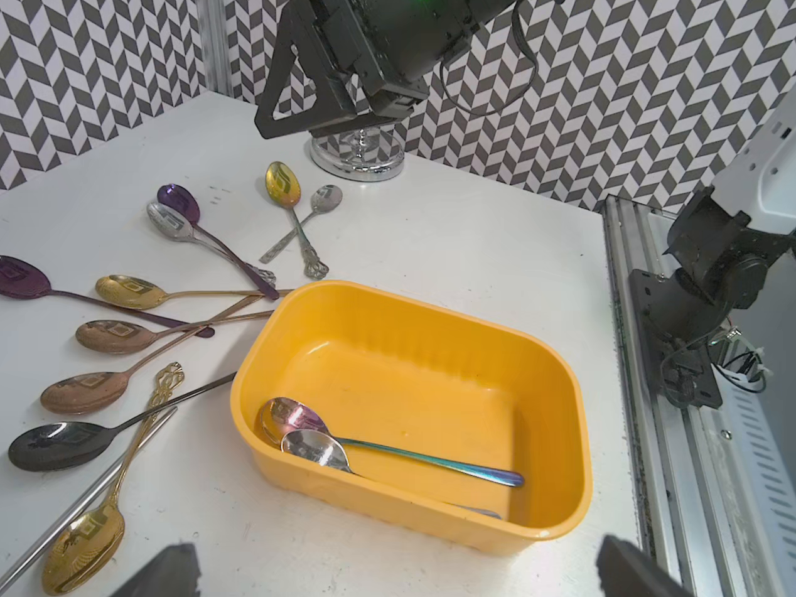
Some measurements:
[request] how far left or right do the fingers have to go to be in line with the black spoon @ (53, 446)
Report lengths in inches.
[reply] Roughly 8.4 in left.
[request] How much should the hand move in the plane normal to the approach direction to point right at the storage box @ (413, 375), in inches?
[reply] It's 1.5 in right and 5.4 in down.
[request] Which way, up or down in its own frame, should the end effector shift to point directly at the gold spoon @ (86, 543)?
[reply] It's down.
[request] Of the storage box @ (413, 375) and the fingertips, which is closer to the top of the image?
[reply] The storage box @ (413, 375) is nearer the top of the image than the fingertips.
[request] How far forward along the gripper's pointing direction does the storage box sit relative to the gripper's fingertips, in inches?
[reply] Around 10.1 in forward.
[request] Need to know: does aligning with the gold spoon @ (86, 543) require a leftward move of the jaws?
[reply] yes
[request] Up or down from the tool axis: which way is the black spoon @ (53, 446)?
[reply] The gripper should go down.
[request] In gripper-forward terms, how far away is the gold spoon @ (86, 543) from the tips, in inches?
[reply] About 4.0 in along the axis.
